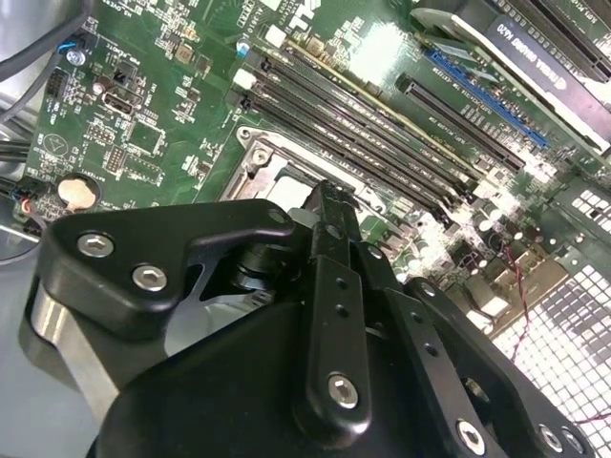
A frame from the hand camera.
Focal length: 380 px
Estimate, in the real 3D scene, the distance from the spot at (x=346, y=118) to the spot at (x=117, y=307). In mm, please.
Around 166 mm.
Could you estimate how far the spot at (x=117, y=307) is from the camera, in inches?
Around 2.5 in.
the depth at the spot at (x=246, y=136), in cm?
Around 20.9 cm.
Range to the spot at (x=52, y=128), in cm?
Around 19.8 cm.
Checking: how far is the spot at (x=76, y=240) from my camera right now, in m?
Around 0.069 m.
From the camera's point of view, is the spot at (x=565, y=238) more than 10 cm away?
Yep.
